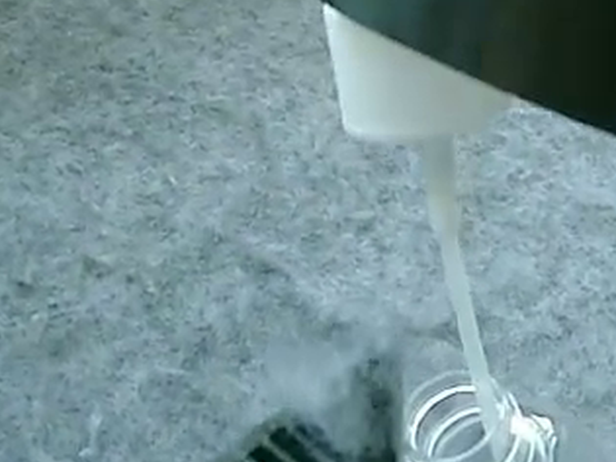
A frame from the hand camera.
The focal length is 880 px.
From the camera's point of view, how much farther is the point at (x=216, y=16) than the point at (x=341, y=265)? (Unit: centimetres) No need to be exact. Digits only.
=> 8
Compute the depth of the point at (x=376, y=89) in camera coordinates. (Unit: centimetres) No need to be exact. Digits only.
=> 11
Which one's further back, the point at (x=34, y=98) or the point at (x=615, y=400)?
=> point at (x=34, y=98)
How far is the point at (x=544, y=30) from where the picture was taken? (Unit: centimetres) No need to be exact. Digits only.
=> 7
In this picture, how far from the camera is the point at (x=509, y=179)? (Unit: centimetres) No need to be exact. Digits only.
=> 31
